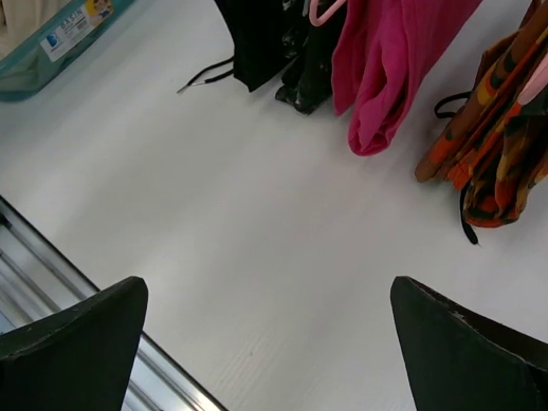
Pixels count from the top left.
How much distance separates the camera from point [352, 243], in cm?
48.2cm

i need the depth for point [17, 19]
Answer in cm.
56.5cm

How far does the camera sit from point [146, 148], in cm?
56.3cm

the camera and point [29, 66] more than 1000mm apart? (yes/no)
no

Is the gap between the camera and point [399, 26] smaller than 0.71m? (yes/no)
yes

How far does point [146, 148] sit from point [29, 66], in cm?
20.3cm

